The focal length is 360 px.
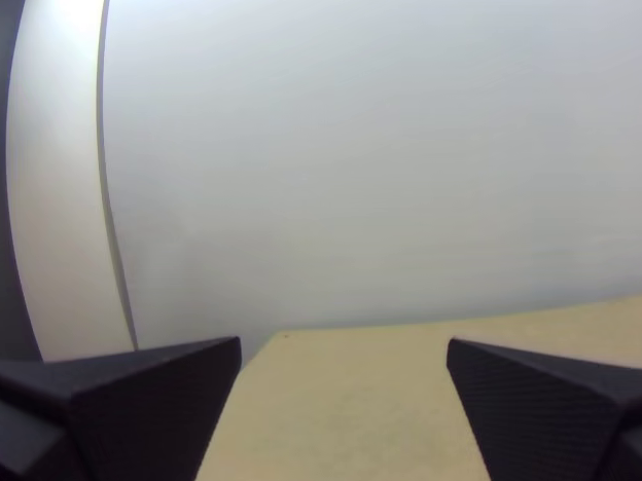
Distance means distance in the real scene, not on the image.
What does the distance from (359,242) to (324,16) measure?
0.396 meters

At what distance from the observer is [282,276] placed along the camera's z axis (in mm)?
620

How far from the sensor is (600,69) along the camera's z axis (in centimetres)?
43.7

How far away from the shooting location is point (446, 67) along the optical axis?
50.1cm

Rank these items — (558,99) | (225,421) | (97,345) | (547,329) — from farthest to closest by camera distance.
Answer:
(97,345)
(558,99)
(547,329)
(225,421)

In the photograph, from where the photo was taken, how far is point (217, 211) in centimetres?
62.5

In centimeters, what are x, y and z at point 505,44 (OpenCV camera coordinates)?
(30.2, -33.5, 47.2)

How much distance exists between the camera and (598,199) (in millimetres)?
484

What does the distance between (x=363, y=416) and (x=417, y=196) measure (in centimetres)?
36.7

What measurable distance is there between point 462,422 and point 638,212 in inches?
22.08

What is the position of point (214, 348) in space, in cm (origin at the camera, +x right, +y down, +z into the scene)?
(-2.9, 2.9, 9.1)

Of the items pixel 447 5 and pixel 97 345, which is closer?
pixel 447 5

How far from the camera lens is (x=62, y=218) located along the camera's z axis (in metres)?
0.737

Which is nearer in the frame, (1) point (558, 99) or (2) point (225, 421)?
(2) point (225, 421)

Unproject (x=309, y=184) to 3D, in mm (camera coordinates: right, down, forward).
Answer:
(-20, -93, 582)

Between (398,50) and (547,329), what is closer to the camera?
(547,329)

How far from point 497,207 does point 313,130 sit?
12.87 inches

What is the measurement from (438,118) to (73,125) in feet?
2.652

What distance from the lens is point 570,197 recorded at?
0.496m

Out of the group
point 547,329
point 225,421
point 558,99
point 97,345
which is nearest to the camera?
point 225,421

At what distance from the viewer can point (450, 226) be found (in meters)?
0.548

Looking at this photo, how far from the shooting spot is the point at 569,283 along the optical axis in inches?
20.27

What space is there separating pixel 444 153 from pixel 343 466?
0.468 meters
